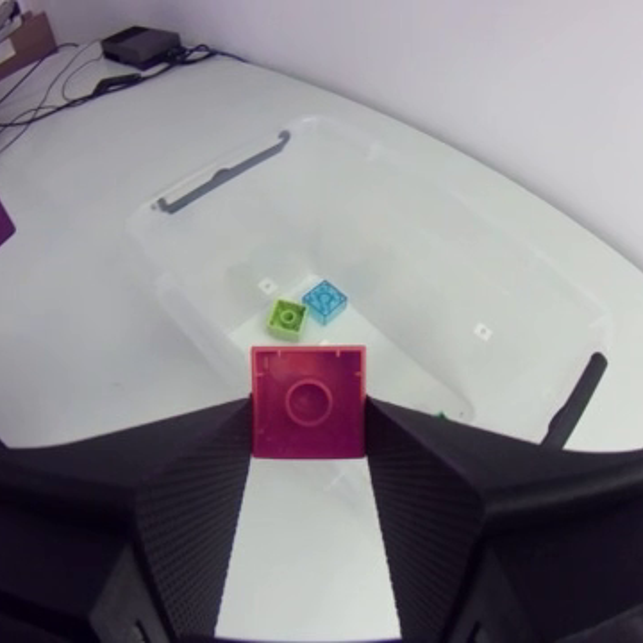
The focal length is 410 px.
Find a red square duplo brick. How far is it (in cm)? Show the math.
Location: (308, 377)
Edge pixels: (308, 347), (308, 458)
Apparent size = 458 - 347 = 111 px
True size ~ 3.0 cm
Depth = focal length * true size / apparent size = 410 * 3.0 / 111 = 11.1 cm
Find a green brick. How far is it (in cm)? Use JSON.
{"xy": [288, 313], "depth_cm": 38.6}
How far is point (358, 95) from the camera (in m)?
0.650
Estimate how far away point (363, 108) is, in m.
0.635
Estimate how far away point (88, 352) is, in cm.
38.7
